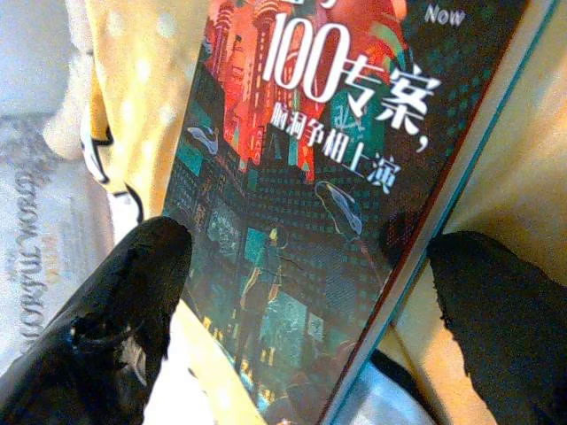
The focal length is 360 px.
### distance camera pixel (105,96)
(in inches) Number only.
7.6

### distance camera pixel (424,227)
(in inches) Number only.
3.4

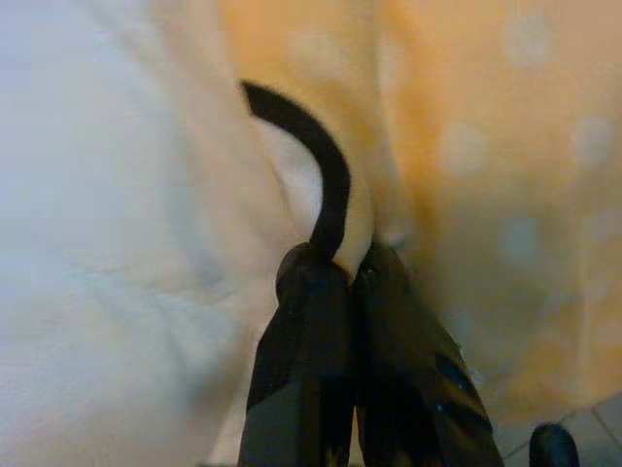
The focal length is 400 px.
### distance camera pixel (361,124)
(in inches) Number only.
3.1

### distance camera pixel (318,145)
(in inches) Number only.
3.0

